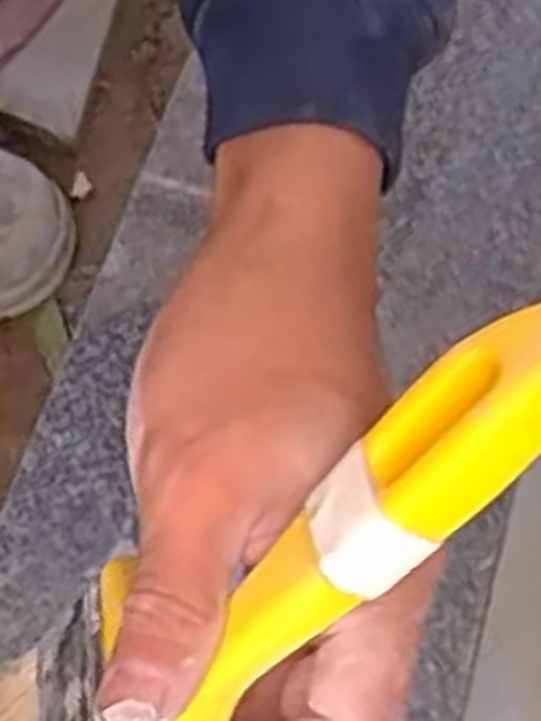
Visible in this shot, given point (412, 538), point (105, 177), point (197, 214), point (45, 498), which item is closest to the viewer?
point (412, 538)

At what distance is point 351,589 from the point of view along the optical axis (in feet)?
0.741

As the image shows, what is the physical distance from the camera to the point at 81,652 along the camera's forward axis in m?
0.291

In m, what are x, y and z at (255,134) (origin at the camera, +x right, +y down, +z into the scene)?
(-0.004, -0.053, 0.283)

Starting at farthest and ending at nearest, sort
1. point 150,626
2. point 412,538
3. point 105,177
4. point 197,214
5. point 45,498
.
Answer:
point 105,177 > point 197,214 > point 45,498 > point 150,626 > point 412,538

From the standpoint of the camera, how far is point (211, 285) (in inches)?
10.47

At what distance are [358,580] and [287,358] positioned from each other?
0.054 m

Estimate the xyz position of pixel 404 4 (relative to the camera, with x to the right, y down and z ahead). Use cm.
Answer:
(3.1, -8.4, 28.8)

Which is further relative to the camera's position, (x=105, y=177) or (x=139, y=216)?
(x=105, y=177)

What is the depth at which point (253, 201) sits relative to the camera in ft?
0.904

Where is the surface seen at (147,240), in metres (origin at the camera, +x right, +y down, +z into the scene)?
(-0.059, -0.057, 0.568)

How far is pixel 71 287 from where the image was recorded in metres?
0.678

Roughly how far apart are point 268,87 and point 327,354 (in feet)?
0.228

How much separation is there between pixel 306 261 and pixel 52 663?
0.124 m

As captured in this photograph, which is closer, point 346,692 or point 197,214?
point 346,692

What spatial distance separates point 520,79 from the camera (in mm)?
638

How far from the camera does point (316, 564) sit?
0.230 m

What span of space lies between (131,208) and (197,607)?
0.360 m

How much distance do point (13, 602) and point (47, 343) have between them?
0.221 m

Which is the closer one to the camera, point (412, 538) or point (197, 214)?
point (412, 538)

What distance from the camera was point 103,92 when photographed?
2.462 ft

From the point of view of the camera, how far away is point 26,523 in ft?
1.650

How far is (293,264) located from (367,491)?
0.065m
